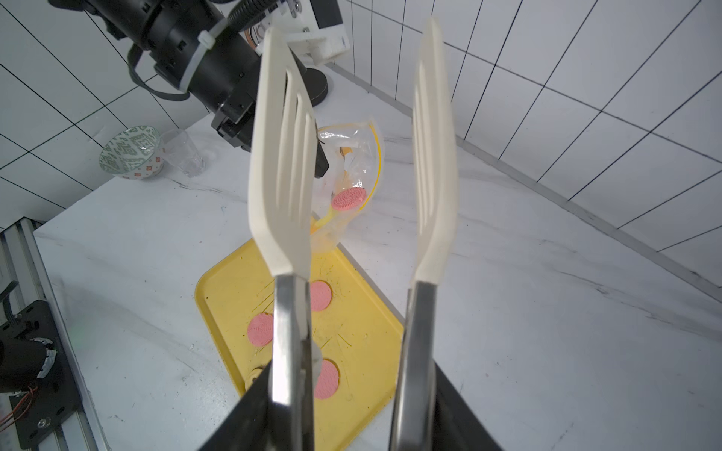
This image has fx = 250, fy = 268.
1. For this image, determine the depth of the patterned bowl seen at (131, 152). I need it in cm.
53.2 cm
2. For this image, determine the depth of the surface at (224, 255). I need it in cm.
43.7 cm
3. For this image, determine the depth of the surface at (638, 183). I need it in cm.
36.1 cm
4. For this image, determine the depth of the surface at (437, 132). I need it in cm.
7.6 cm
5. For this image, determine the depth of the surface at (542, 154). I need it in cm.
43.1 cm
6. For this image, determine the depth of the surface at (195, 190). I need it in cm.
50.4 cm
